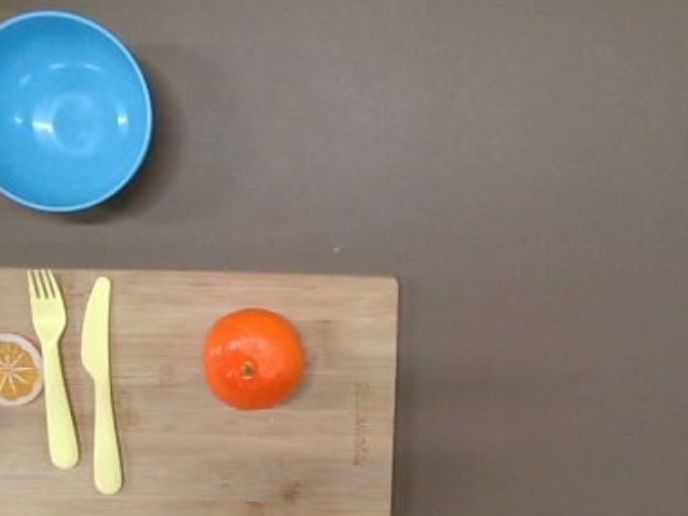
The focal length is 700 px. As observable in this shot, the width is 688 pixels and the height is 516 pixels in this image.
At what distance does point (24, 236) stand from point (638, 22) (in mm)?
504

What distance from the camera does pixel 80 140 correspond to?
0.543 m

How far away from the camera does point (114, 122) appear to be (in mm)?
541

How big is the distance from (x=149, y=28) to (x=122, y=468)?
0.344m

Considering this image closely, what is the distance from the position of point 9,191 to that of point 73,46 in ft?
0.372

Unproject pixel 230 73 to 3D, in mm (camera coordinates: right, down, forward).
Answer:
(-86, -140, 553)

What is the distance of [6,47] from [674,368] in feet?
1.843

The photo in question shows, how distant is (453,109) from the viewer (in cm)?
55.4

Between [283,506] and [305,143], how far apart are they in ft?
0.952

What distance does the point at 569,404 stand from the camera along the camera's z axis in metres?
0.564

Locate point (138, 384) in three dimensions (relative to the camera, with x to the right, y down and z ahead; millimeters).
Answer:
(-163, 101, 549)

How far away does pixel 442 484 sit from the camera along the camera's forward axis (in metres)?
0.567

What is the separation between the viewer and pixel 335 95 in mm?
554

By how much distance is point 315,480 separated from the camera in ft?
1.820

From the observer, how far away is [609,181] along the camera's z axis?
1.827 feet

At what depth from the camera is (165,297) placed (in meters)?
0.547

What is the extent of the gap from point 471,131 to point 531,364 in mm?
192

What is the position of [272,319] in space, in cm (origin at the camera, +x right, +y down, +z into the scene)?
(-5.3, 4.6, 51.8)
